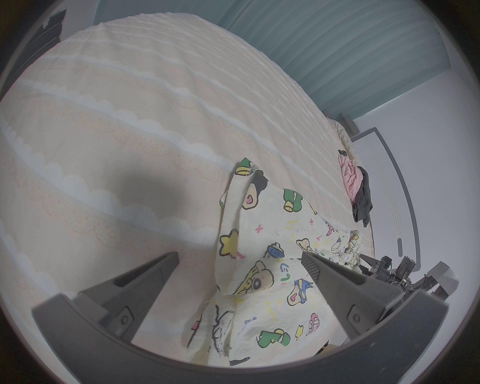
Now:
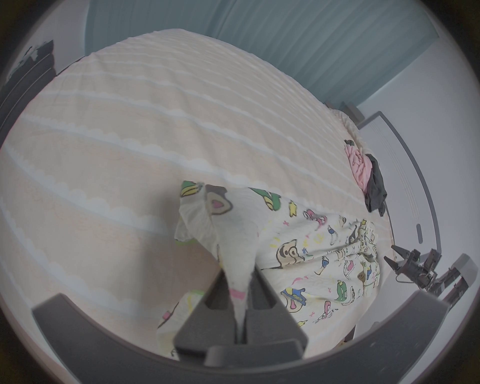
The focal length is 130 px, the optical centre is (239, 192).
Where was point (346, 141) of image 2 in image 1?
[339, 151]
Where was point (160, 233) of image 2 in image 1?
[149, 227]
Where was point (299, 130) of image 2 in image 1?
[301, 134]
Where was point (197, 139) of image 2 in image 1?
[202, 122]
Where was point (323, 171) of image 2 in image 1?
[320, 177]
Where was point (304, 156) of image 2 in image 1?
[305, 159]
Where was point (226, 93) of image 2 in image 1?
[235, 82]
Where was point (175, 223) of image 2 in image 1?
[169, 217]
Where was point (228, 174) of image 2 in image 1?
[233, 166]
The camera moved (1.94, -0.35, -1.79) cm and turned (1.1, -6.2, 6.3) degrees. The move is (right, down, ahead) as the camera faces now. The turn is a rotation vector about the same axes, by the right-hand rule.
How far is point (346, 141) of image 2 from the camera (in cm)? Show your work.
Match in image 1: (339, 151)
Lens distortion: too large to triangulate
Estimated depth: about 63.5 cm
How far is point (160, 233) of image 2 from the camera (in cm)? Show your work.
Match in image 1: (149, 227)
Lens distortion: too large to triangulate
Estimated depth: about 10.4 cm
